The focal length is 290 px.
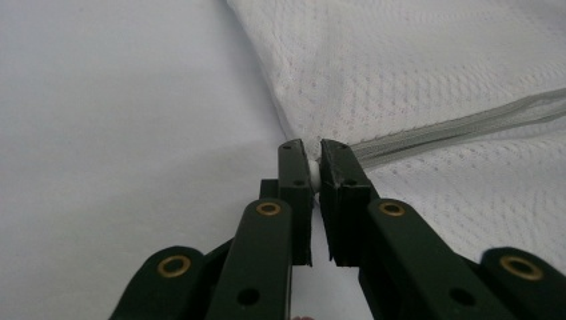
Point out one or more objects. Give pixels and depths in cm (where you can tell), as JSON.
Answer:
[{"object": "mesh bag", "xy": [433, 68]}, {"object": "zipper", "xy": [455, 127], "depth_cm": 18.3}]

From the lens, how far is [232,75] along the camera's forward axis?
15.4 centimetres

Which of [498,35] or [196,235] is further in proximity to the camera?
[498,35]

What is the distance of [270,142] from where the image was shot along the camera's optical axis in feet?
0.454

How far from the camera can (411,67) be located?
0.647ft

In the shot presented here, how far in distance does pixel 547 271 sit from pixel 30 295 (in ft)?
0.456

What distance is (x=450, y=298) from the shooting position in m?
0.048

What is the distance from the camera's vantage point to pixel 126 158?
0.393 ft

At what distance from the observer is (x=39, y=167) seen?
4.29 inches

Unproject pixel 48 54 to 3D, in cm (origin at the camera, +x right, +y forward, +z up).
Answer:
(-10.6, 12.9, 4.8)

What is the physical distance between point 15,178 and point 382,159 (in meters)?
0.160

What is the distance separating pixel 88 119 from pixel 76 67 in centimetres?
2.8

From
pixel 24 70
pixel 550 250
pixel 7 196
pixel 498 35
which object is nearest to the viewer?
pixel 7 196

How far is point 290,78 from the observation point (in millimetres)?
150

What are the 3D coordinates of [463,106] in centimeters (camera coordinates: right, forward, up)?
(12.1, 19.3, 3.7)

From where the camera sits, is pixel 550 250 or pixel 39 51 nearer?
pixel 39 51

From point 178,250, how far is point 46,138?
93 millimetres

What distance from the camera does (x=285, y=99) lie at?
14.0 centimetres
